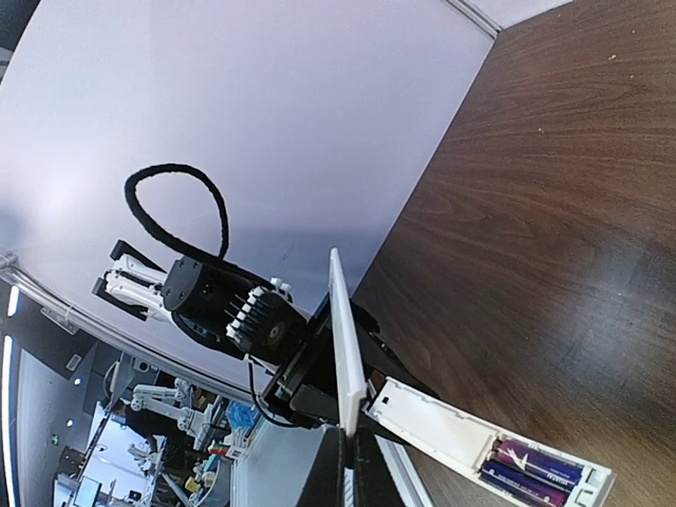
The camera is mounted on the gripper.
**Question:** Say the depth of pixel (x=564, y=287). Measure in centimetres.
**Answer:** 27.5

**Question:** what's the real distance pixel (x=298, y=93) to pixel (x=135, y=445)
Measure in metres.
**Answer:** 3.630

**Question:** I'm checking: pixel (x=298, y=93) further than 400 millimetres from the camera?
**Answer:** Yes

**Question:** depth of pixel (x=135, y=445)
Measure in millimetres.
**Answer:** 2756

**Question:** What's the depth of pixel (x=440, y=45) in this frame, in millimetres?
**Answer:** 668

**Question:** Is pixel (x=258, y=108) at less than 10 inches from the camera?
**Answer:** No

